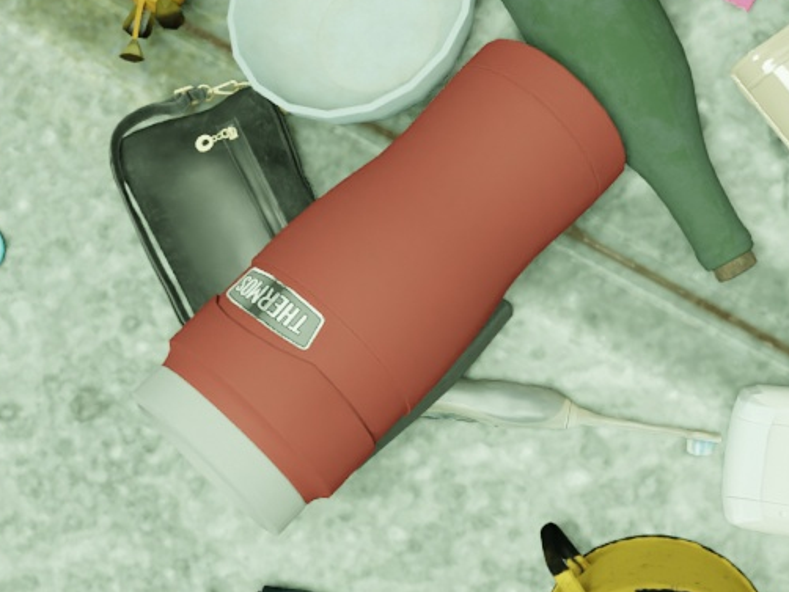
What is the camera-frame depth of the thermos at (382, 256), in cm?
56.5
